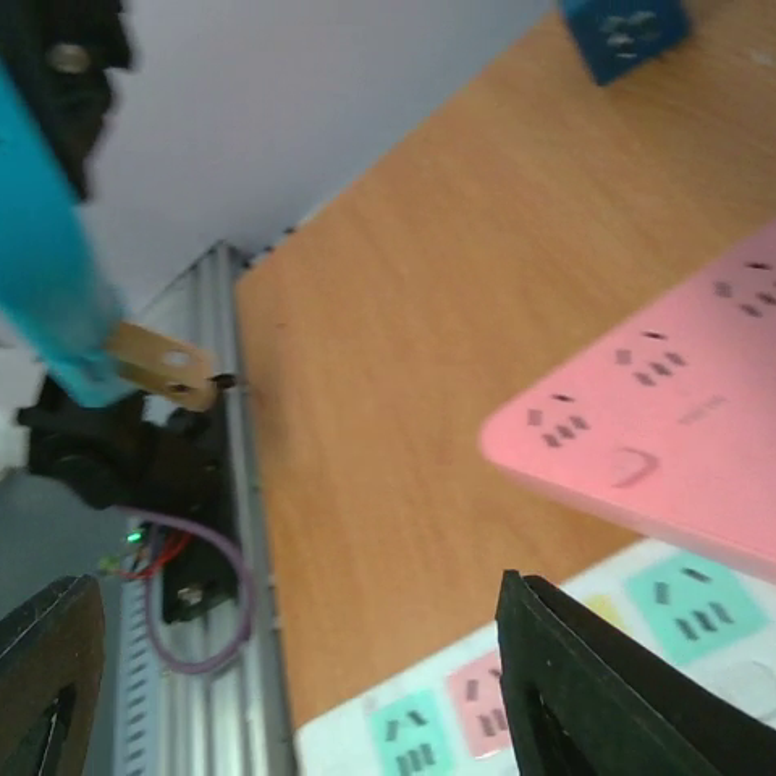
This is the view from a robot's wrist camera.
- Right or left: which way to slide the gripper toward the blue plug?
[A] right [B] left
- A
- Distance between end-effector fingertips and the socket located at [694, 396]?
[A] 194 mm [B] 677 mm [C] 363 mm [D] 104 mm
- A
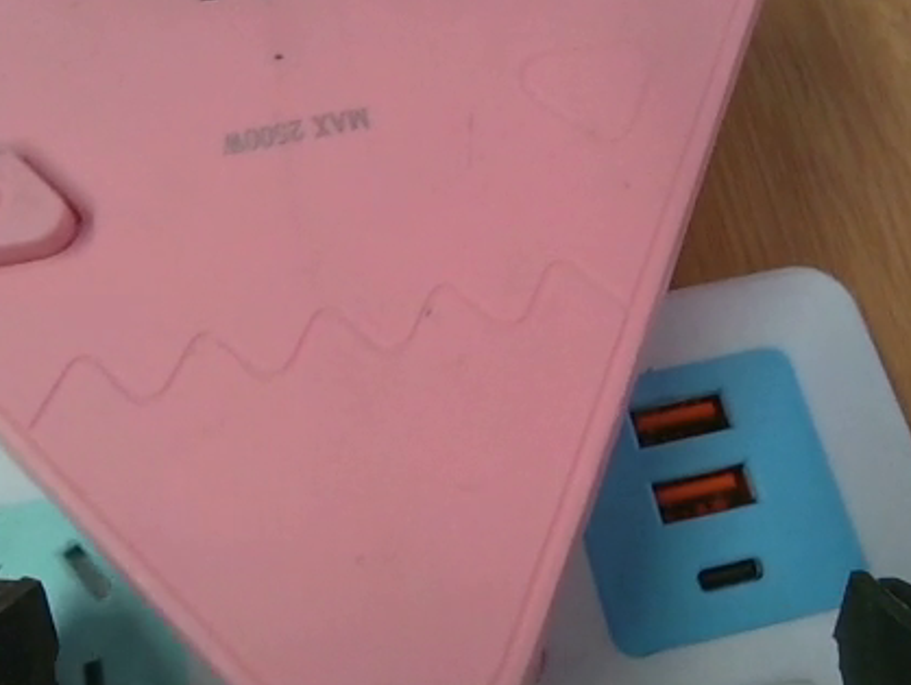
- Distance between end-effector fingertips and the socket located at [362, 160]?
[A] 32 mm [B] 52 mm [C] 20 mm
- B
